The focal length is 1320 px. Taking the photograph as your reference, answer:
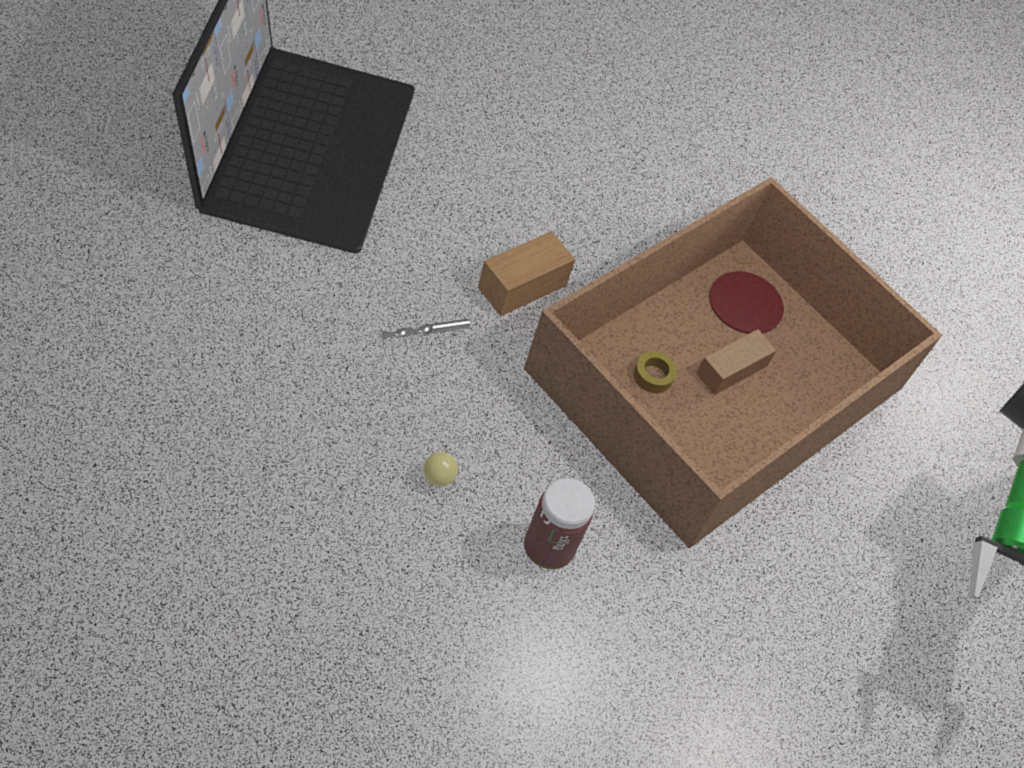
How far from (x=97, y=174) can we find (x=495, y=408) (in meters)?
0.592

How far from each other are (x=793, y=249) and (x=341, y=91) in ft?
2.125

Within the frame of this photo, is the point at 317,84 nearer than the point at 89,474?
No

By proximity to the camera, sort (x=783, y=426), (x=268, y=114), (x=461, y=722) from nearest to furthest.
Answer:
(x=461, y=722) < (x=783, y=426) < (x=268, y=114)

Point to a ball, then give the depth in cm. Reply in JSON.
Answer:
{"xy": [440, 469], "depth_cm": 148.5}

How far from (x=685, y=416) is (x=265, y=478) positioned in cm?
51.4

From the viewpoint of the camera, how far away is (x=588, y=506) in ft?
4.607

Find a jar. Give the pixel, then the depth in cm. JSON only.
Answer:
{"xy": [559, 523], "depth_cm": 139.4}

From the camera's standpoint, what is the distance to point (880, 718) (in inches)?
57.19

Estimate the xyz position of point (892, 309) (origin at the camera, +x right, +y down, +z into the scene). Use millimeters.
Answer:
(474, -93, 1652)

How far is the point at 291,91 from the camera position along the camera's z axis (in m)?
1.798

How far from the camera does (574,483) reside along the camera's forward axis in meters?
1.417

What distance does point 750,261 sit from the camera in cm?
178.8

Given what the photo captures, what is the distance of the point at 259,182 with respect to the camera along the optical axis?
5.578 ft

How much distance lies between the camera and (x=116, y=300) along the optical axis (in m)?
1.578

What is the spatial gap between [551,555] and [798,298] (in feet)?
1.819

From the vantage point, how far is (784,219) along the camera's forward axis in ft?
5.658

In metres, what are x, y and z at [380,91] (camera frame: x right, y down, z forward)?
(-0.182, -0.404, 1.829)

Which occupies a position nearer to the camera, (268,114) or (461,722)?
(461,722)
